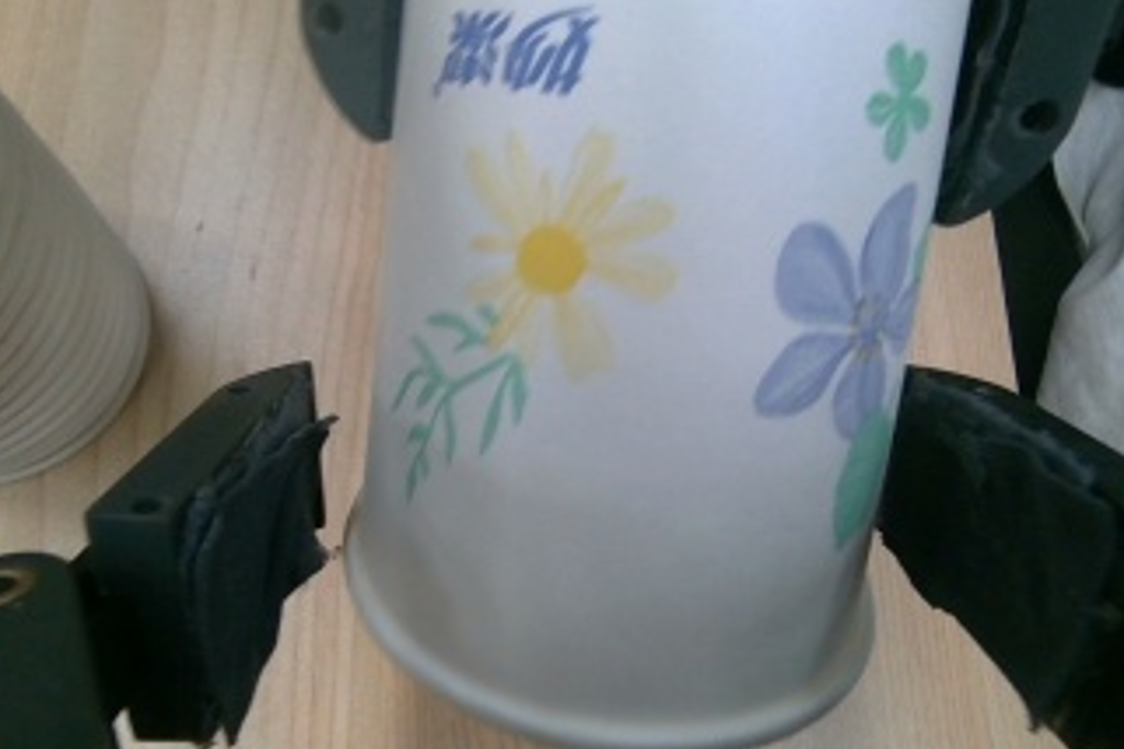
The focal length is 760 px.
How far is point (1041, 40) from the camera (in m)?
0.07
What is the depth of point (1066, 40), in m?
0.07
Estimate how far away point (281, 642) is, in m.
0.17
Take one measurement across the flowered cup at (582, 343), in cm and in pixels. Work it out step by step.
Real span ≈ 5.0 cm
Edges: (383, 323), (899, 377)
Span in pixels = √((899 − 383)² + (377 − 323)²) = 519 px
